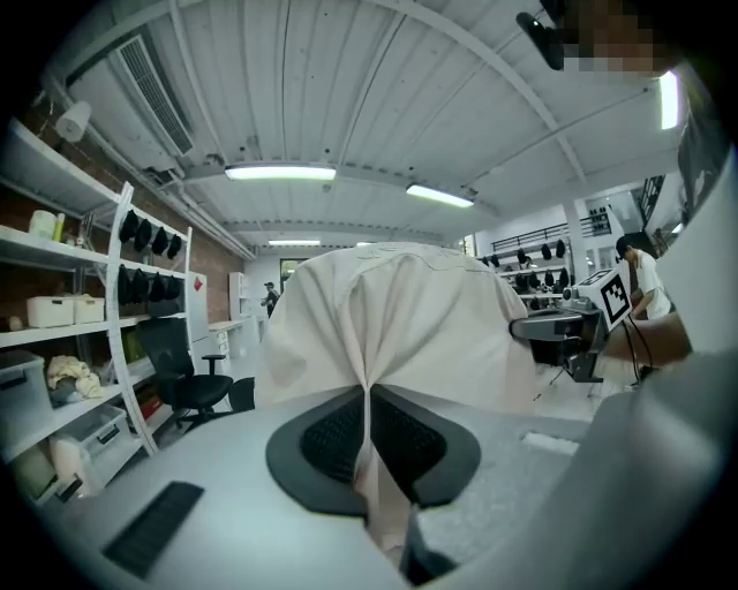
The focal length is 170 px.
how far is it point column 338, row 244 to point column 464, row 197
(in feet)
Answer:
11.2 feet
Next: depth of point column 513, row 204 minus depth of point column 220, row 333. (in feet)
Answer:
1.4 feet
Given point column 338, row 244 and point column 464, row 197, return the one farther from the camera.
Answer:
Point column 338, row 244
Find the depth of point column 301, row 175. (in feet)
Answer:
5.6 feet
